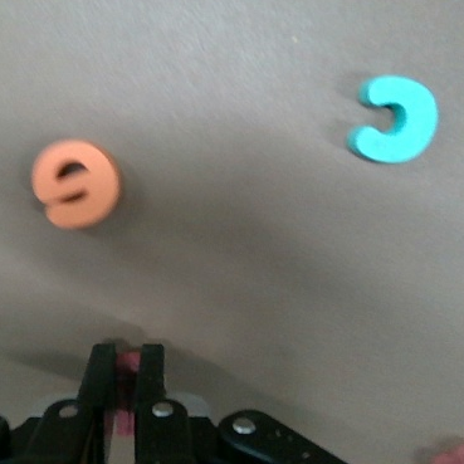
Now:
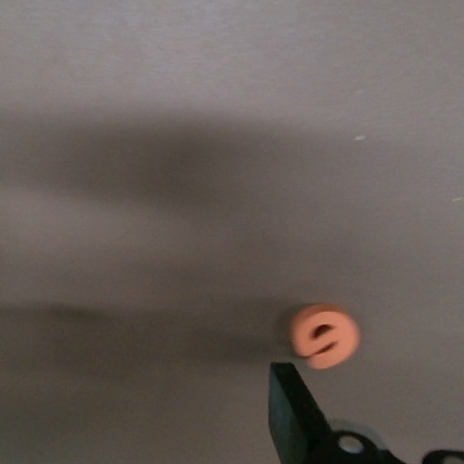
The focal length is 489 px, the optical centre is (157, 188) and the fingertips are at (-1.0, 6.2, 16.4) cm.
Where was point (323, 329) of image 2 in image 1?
[73, 169]
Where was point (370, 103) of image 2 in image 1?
out of view
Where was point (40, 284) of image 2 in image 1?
out of view
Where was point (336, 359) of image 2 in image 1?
[84, 216]
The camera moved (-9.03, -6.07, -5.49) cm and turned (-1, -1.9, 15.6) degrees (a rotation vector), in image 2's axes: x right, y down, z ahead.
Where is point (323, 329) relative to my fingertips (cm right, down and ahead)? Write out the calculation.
In image 1: (73, 169)
Lens distortion: small
Without the rotation = (73, 169) rotated by (1, 1.9, -15.6) degrees = (86, 182)
Parallax in x = 86 - 323 = -237 px
Pixels from centre = 86 - 157 = -71 px
Depth = (focal length * move right - pixels from centre * move ahead) / parallax = (489 * (-9.03) - (-71) * (-5.49)) / (-237) = (-4415.67 - 389.79) / (-237) = -4805.46 / (-237) = 20.3 cm
Right of the camera = (x - centre x) * depth / focal length = (323 - 157) * 20.3 / 489 = 6.9 cm
Down from the camera = (y - centre y) * depth / focal length = (329 - 188) * 20.3 / 489 = 5.9 cm
From the fingertips = (right, down, depth) - fingertips = (6.9, 5.9, 20.3) - (-1.0, 6.2, 16.4) = (7.9, -0.3, 3.9) cm
Between the fingers? no
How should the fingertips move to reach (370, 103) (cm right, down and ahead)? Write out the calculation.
In image 1: out of view, so can't triangulate
Depth ~ 18.8 cm
Right of the camera = (x - centre x) * depth / focal length = (370 - 157) * 18.8 / 489 = 8.2 cm
Down from the camera = (y - centre y) * depth / focal length = (103 - 188) * 18.8 / 489 = -3.3 cm
From the fingertips = (right, down, depth) - fingertips = (8.2, -3.3, 18.8) - (-1.0, 6.2, 16.4) = (9.2, -9.5, 2.4) cm
Between the fingers? no
